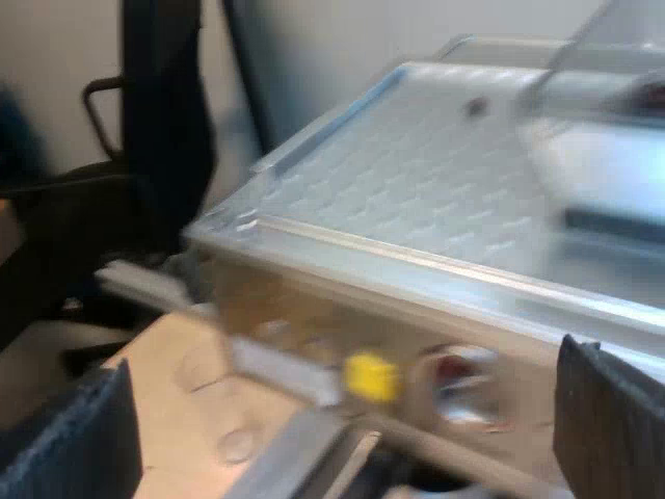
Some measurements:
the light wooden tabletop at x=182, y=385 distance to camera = 28 in
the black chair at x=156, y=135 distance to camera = 46 in
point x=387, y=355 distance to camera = 11 in
